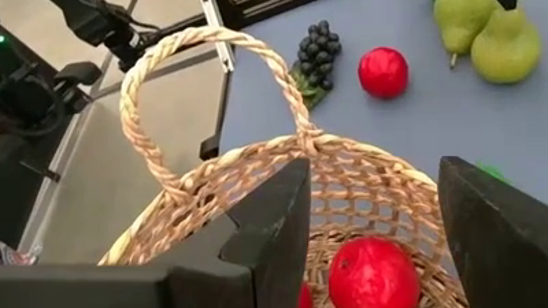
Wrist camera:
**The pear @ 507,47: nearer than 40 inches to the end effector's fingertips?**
yes

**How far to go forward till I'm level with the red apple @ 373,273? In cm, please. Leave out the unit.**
20.1

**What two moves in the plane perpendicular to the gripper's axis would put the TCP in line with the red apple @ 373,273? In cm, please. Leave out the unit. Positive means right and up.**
[2.5, -21.2]

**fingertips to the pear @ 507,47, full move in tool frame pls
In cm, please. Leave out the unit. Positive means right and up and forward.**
[18.9, -6.5, 39.3]

